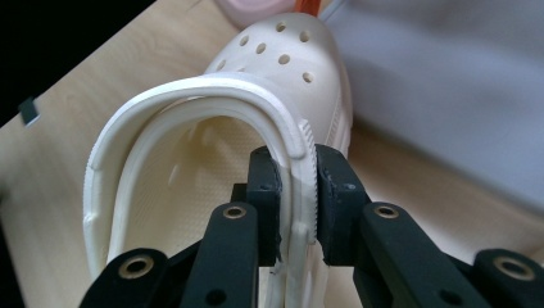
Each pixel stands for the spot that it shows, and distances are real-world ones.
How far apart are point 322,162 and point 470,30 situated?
22.5 centimetres

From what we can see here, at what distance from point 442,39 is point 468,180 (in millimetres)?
124

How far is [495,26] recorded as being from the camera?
222mm

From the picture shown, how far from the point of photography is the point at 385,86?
0.733 feet

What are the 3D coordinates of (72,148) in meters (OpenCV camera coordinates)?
(-0.216, -0.006, 0.301)

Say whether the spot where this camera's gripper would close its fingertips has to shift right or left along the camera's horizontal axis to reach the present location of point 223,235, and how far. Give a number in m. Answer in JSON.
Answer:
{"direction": "left", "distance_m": 0.020}

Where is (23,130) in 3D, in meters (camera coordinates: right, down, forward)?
(-0.305, -0.029, 0.340)

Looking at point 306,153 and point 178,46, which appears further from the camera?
point 178,46

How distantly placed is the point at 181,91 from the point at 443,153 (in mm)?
175

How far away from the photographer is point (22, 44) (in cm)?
40.0

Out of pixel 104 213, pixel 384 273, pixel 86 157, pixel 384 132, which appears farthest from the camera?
pixel 86 157

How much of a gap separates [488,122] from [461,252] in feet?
0.29

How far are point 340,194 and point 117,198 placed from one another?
0.305 feet

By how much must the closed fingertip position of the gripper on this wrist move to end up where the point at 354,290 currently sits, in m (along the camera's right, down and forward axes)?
(0.042, 0.077, 0.058)

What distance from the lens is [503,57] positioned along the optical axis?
20.7 cm

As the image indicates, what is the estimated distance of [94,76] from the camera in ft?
1.16

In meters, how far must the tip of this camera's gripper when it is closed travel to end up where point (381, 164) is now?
0.12

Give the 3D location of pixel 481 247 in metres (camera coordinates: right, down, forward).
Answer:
(0.124, 0.055, 0.164)

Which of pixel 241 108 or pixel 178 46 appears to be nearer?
pixel 241 108

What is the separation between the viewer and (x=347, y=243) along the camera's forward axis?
78mm

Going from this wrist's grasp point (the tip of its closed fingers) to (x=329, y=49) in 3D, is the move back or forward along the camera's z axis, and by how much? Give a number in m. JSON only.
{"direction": "forward", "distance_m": 0.060}

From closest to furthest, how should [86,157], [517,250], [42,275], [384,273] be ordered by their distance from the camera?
[384,273] → [517,250] → [42,275] → [86,157]

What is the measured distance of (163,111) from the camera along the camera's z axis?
0.10m

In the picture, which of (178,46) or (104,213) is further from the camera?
(178,46)

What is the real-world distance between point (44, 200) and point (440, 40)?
39.7 centimetres

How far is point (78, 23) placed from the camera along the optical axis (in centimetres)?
41.6

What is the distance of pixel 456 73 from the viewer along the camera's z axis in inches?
8.33
